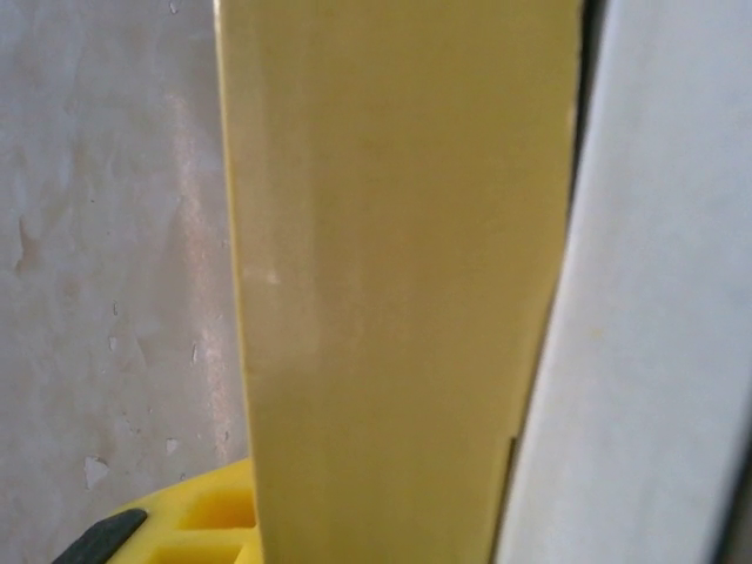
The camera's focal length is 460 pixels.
In the tool frame, the box at 388,295 is offset from the fingertips by 0.1 cm to the right, 5.1 cm up and 2.6 cm back.
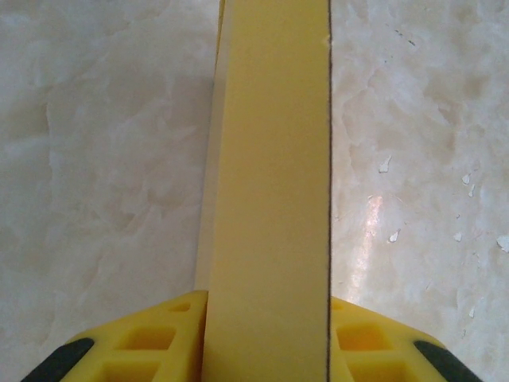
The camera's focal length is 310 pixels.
In the tool frame, the paper box at 270,159 is offset from the fingertips by 0.4 cm to the right, 4.8 cm up and 0.4 cm back.
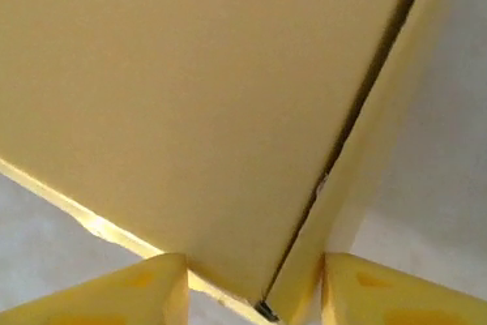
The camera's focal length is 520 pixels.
In the tool frame, the paper box at 159,4 is offset from the fingertips by 2.1 cm to the left, 3.8 cm up and 4.6 cm forward.
